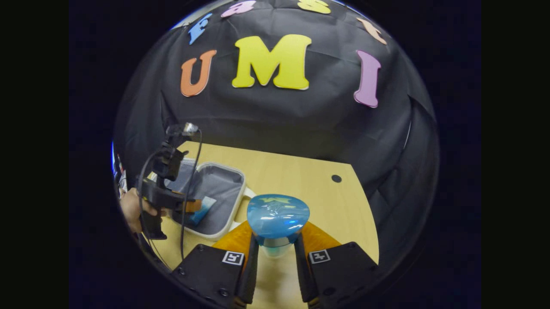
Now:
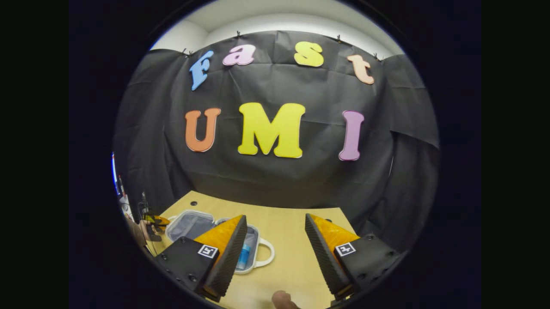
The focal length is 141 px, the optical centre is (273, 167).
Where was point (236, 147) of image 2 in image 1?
[231, 81]
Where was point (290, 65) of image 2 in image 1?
[293, 9]
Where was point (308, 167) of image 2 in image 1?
[315, 103]
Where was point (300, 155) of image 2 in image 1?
[305, 87]
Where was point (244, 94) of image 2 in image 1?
[241, 32]
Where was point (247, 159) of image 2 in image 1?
[242, 93]
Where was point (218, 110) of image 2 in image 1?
[213, 51]
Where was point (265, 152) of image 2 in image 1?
[263, 82]
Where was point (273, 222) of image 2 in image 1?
[268, 168]
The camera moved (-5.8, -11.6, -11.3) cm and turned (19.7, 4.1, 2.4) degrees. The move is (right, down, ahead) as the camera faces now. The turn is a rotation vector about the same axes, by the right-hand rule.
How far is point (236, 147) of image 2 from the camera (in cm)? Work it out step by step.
Match in image 1: (231, 81)
Lens distortion: too large to triangulate
Depth ≈ 80.1 cm
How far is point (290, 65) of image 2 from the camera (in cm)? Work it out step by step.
Match in image 1: (293, 9)
Lens distortion: too large to triangulate
Depth ≈ 62.6 cm
